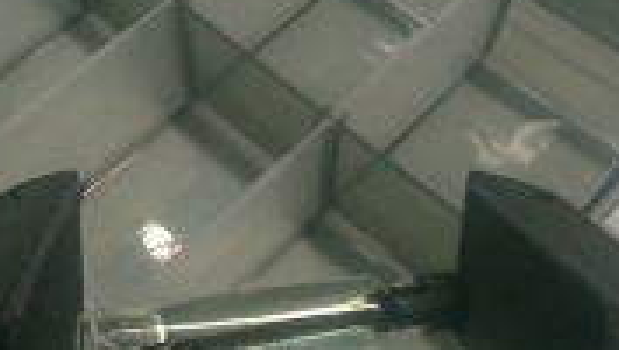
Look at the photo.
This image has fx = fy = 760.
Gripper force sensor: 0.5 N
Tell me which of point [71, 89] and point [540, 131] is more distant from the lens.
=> point [540, 131]
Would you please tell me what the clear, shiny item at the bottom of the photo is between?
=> It is between the two dark gripper fingers.
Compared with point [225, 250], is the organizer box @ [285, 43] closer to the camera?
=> no
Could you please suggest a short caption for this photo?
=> Gripper above a divided container
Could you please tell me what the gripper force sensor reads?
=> 0.5 N
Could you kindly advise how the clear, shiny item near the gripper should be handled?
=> Gently, without squeezing too hard
